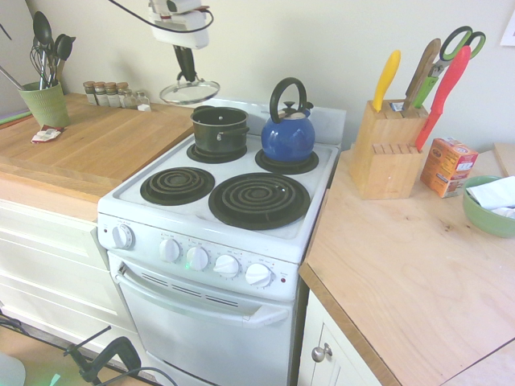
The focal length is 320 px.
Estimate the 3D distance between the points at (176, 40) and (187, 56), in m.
0.044
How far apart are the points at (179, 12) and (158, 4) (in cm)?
6.7
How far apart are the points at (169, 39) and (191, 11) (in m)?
0.122
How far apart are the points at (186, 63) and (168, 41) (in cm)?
6.7
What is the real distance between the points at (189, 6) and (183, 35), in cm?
7.1
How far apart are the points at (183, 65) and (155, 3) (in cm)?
15.3
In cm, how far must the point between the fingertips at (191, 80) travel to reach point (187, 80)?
1.0
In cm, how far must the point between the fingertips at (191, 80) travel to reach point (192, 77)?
1.3
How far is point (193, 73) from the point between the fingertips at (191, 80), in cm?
2.2
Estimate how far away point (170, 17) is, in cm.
72.9
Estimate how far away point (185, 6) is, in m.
0.678
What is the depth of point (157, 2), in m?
0.700
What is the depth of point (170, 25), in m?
0.757
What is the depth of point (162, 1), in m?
0.691
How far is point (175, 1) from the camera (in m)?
0.678
